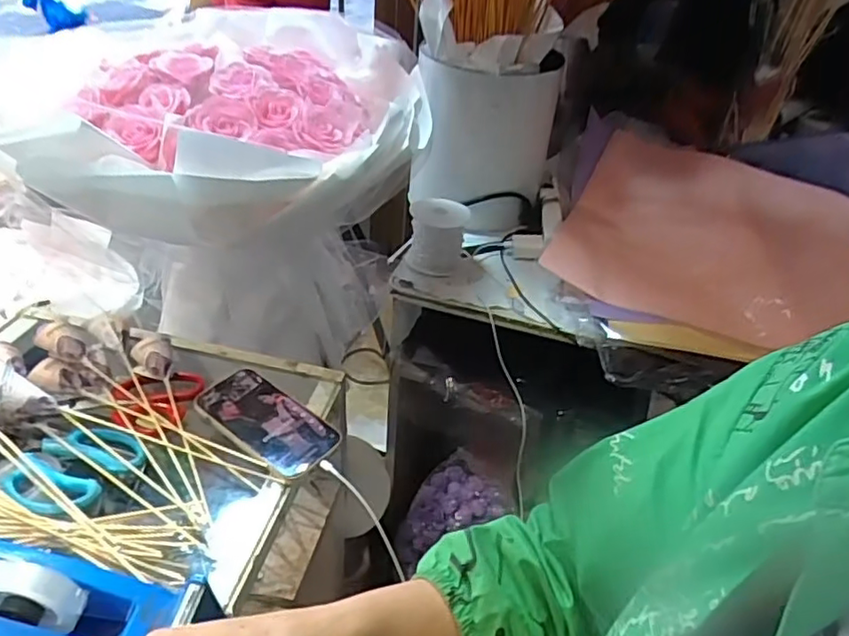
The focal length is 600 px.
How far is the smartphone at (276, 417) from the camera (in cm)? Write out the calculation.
Opposite edges: (212, 385), (321, 461)
Physical span across the view ≈ 13.1 cm
Apparent span = sqrt((321 - 212)^2 + (461 - 385)^2) = 133 px
Distance = focal length * physical span / apparent span = 600 * 13.1 / 133 = 59.1 cm
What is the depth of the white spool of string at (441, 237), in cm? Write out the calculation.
Opposite edges: (437, 198), (437, 276)
Physical span across the view ≈ 11.8 cm
Apparent span = 276 - 198 = 78 px
Distance = focal length * physical span / apparent span = 600 * 11.8 / 78 = 90.8 cm
